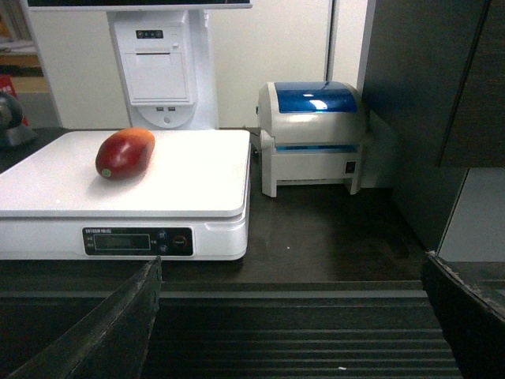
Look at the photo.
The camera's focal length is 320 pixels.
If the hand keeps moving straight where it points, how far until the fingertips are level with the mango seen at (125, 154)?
0.292 metres
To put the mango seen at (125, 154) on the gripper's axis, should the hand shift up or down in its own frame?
down
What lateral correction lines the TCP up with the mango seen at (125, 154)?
0.179 metres left
